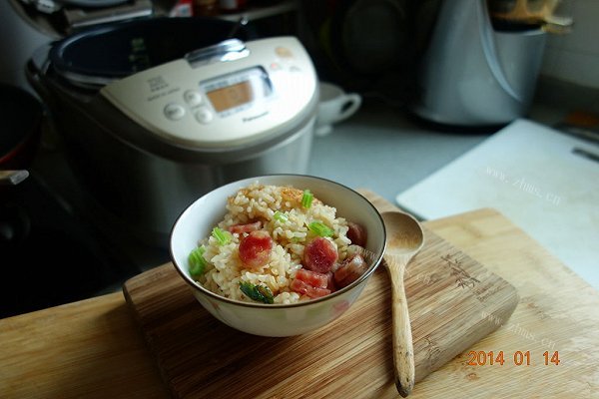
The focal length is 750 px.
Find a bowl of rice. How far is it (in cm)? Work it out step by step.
Position in the image: (278, 252)
Endpoints: (172, 258), (383, 244)
Size in the image = √((383 - 172)² + (258 - 244)²) = 211 px
Actual size ≈ 11.9 cm
Depth = focal length · actual size / size in the image = 750 · 11.9 / 211 = 42.3 cm
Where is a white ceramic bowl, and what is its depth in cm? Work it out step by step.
Position in the image: (276, 312)
Endpoints: (176, 266), (383, 246)
Size in the image = √((383 - 176)² + (266 - 246)²) = 208 px
Actual size ≈ 11.6 cm
Depth = focal length · actual size / size in the image = 750 · 11.6 / 208 = 41.8 cm
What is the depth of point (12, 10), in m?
0.622
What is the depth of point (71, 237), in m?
0.545
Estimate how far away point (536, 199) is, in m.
0.600
